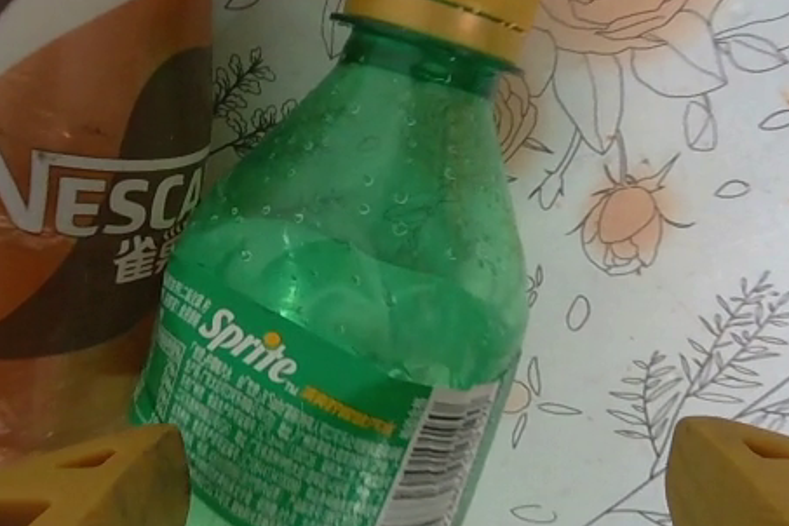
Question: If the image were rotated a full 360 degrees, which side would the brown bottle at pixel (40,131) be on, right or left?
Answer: left

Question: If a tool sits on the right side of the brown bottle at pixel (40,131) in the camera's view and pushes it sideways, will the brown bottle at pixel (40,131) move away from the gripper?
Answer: yes

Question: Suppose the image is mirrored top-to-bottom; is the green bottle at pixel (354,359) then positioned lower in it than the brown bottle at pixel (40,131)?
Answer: no

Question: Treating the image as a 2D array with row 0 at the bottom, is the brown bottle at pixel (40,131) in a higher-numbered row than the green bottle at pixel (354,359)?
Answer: yes

